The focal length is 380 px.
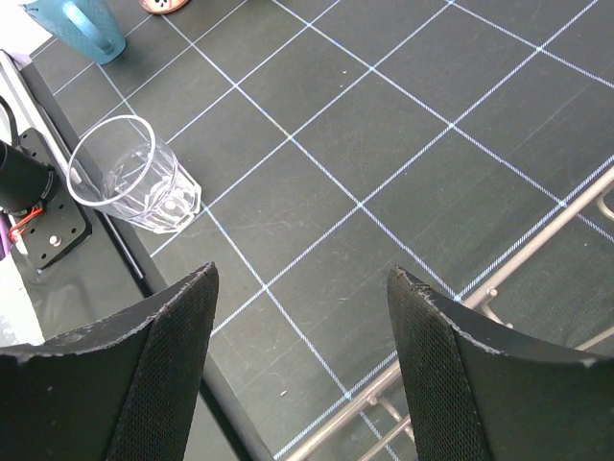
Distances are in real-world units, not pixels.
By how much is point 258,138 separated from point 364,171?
0.383 feet

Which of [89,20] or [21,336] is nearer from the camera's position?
[21,336]

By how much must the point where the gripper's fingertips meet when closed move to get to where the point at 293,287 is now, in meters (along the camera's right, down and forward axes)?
(-0.010, 0.030, 0.164)

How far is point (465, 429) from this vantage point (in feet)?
0.26

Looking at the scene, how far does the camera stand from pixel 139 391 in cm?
8.3

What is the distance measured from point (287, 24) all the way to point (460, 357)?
0.44m

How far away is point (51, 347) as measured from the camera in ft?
0.23

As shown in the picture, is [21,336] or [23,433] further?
[21,336]

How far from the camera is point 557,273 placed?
0.27 metres

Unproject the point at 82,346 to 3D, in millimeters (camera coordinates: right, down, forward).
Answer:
(-43, 22, 70)

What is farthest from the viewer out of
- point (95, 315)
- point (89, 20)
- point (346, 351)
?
point (89, 20)

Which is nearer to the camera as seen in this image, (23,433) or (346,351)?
(23,433)

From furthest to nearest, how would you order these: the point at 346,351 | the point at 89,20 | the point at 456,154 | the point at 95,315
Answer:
the point at 89,20 > the point at 95,315 > the point at 456,154 > the point at 346,351

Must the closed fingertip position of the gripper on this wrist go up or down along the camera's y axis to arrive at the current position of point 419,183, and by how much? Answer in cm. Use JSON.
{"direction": "up", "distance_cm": 5.7}

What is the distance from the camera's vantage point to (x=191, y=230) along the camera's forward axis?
36.1 centimetres

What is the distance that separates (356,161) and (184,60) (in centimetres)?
26.6

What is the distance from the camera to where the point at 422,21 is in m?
0.38

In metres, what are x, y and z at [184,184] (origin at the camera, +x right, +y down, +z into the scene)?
(-0.113, -0.041, 0.341)

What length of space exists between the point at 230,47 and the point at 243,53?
2.2cm

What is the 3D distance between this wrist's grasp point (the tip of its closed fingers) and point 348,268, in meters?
0.16

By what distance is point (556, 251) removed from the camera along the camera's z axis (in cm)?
27.0

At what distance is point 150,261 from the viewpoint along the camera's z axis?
14.29 inches

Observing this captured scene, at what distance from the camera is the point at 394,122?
1.131ft

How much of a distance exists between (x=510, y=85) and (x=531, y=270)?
0.17 meters

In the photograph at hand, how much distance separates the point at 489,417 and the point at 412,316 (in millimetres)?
50

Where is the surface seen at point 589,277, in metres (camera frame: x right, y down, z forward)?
(0.196, 0.033, 0.259)

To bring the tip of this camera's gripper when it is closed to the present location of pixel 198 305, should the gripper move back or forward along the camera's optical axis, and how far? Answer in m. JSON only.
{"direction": "back", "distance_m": 0.024}
